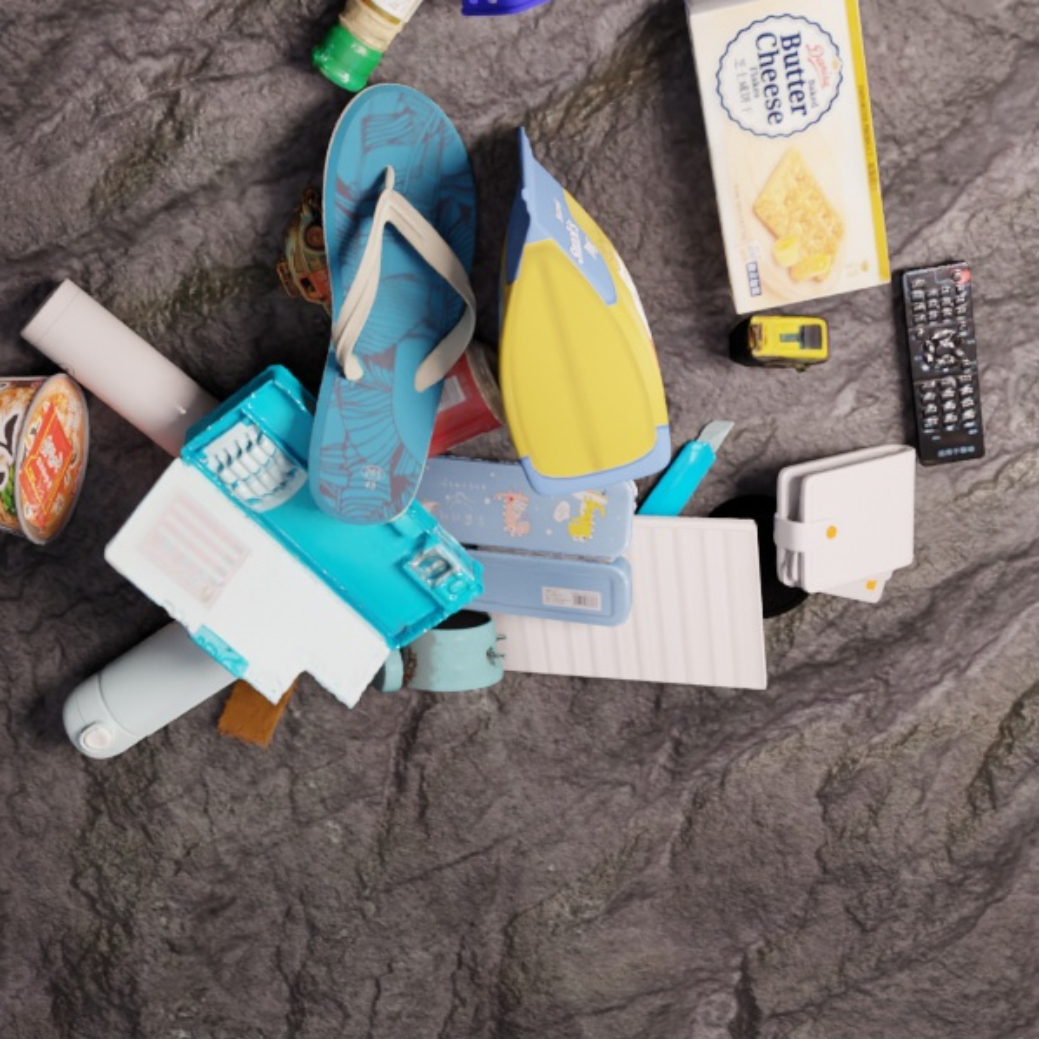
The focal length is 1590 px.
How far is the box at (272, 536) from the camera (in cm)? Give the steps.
Edge pixels: (190, 436), (403, 647)
True size parallel to the image plane ≈ 21.1 cm
Size in the image = √((403 − 190)² + (647 − 436)²) = 300 px
Depth = focal length × true size ÷ size in the image = 1590 × 21.1 ÷ 300 = 111.8 cm
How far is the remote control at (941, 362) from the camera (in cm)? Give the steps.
Edge pixels: (933, 266), (952, 462)
True size parallel to the image plane ≈ 13.9 cm
Size in the image = √((952 − 933)² + (462 − 266)²) = 197 px
Depth = focal length × true size ÷ size in the image = 1590 × 13.9 ÷ 197 = 112.2 cm
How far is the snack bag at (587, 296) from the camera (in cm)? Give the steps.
Edge pixels: (520, 129), (581, 490)
True size parallel to the image plane ≈ 24.0 cm
Size in the image = √((581 − 520)² + (490 − 129)²) = 366 px
Depth = focal length × true size ÷ size in the image = 1590 × 24.0 ÷ 366 = 104.3 cm
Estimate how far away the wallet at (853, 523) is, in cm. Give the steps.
Edge pixels: (864, 448), (864, 602)
True size parallel to the image plane ≈ 11.0 cm
Size in the image = 602 − 448 = 154 px
Depth = focal length × true size ÷ size in the image = 1590 × 11.0 ÷ 154 = 113.6 cm
